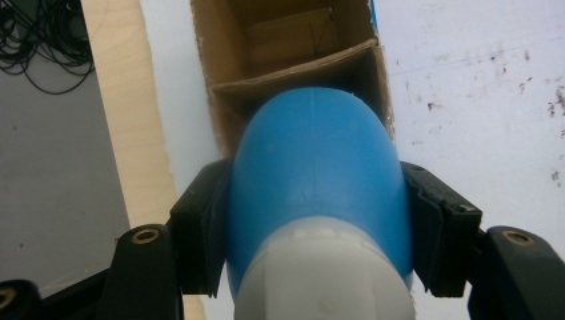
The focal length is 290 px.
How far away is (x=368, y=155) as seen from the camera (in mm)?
85

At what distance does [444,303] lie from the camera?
31.9cm

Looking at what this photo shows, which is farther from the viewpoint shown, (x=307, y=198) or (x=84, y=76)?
(x=84, y=76)

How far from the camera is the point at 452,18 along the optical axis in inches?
11.67

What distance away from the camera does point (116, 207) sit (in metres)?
1.12

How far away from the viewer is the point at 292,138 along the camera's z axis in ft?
0.28

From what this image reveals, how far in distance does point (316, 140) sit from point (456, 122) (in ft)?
0.92

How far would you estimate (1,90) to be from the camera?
3.796 feet

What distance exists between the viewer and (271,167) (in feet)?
0.27

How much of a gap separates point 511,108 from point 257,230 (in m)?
0.33

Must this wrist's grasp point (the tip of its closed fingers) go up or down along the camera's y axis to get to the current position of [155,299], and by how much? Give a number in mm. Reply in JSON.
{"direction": "down", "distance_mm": 18}

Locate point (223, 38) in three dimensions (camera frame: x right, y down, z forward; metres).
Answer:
(-0.044, -0.091, 0.214)

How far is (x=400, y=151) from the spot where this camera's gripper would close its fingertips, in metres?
0.23

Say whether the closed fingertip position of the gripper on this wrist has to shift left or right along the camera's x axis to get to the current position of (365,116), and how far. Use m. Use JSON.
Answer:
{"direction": "right", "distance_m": 0.018}

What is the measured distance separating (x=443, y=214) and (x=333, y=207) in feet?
0.10

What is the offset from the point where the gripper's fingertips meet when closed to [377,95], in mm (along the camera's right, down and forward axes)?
(44, -44, 50)

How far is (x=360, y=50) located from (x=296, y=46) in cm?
17.9

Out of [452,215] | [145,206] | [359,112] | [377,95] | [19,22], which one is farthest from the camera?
[19,22]

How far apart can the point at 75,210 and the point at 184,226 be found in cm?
136.1

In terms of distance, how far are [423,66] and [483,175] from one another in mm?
132

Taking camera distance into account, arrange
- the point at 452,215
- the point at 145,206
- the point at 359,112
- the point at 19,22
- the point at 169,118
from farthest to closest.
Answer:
the point at 19,22
the point at 145,206
the point at 169,118
the point at 359,112
the point at 452,215

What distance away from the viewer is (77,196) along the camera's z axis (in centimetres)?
114.4

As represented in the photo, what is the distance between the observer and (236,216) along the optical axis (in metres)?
0.09

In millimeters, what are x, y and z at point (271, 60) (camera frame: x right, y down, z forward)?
(-13, -111, 322)

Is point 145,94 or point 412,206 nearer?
point 412,206

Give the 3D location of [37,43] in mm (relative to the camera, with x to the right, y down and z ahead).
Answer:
(-937, -448, 1099)

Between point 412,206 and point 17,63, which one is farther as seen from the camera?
point 17,63
